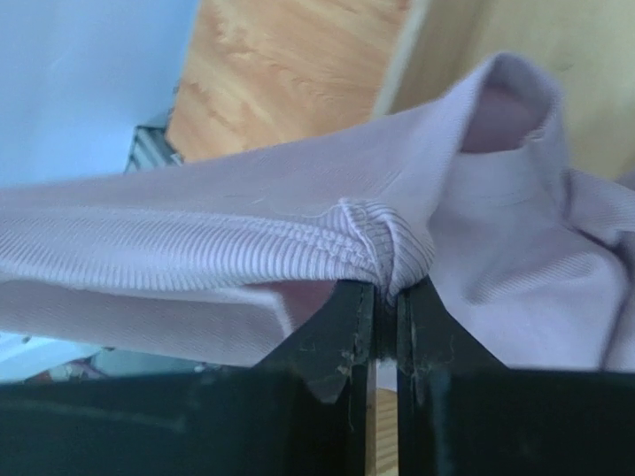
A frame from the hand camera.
**Is the surface at (547, 33) or is the surface at (313, 107) the farther one from the camera?**
The surface at (313, 107).

**The surface at (35, 350) — depth? A rough figure will do.**
53 cm.

**Say which is more distant from the camera: the surface at (280, 241) or the surface at (337, 436).**
The surface at (280, 241).

**Can you tell how far the surface at (320, 66) is from the camera? A rough figure will do.**
50 cm.

**Tell me the distance from the viewpoint to the surface at (174, 20). A rough figure will do.**
76 cm.

**I want to know how far the surface at (35, 350) is from the surface at (320, 66). A rough figure will do.**
35 cm.

